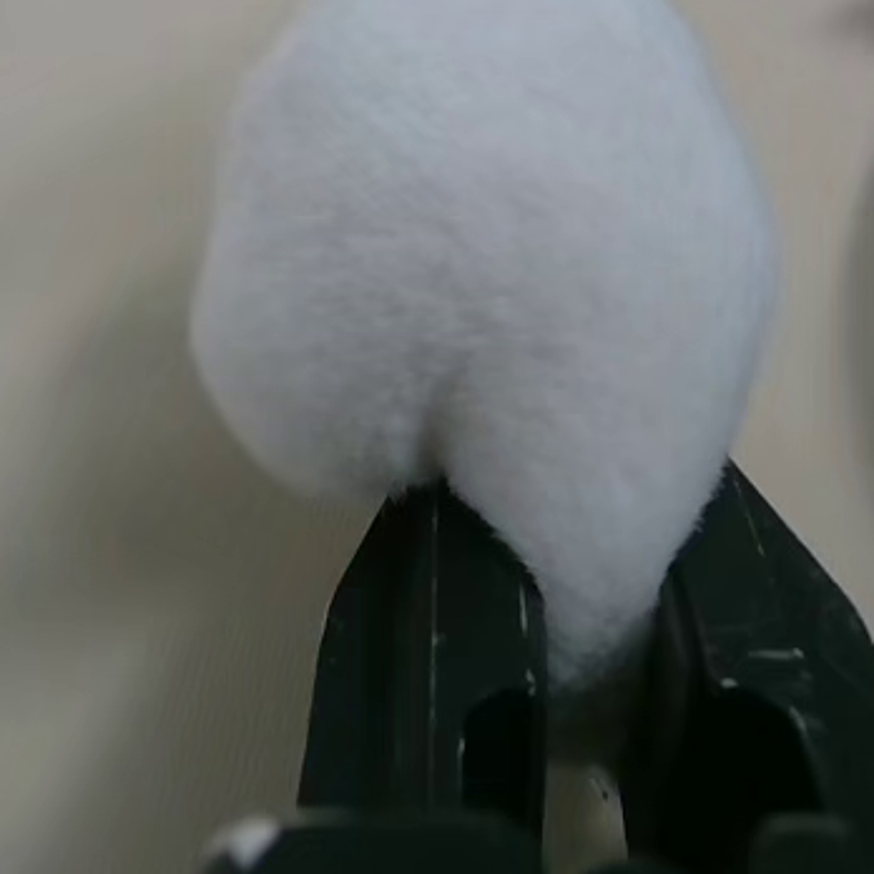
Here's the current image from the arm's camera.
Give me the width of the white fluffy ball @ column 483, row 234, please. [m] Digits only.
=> 0.045
